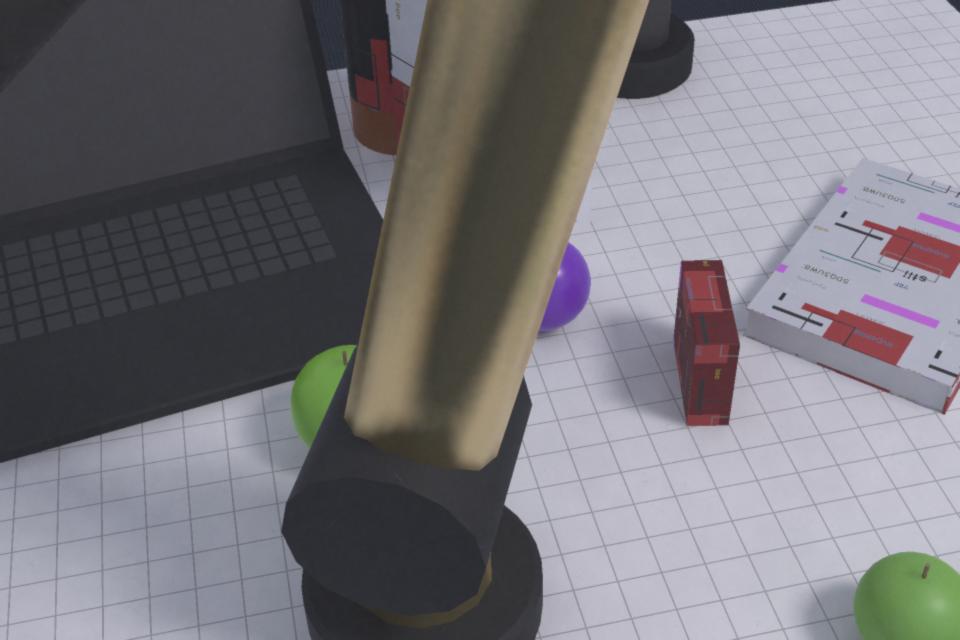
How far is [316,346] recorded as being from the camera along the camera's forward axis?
0.887 meters

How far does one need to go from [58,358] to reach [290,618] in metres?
0.270

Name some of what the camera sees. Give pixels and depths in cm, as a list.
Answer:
- laptop (171,216): 99.9 cm
- box (705,343): 79.2 cm

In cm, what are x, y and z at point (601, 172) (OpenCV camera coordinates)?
(9.7, -11.7, 104.9)

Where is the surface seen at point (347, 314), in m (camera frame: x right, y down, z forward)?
(-0.092, -0.004, 0.911)

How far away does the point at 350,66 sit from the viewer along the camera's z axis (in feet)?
3.423

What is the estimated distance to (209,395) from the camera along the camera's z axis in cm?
85.9

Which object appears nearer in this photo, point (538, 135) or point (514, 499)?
point (538, 135)

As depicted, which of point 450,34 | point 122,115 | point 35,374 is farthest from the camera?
point 122,115

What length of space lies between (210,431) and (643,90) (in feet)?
1.610

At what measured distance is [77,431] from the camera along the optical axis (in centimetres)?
83.7

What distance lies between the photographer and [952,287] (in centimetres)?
89.5

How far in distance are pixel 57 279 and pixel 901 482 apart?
0.592 metres

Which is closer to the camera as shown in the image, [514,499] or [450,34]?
[450,34]

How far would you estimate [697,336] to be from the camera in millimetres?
797

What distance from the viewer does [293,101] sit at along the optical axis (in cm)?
104.3

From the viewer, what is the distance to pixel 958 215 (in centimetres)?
95.4

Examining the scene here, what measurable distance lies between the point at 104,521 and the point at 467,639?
0.820 feet
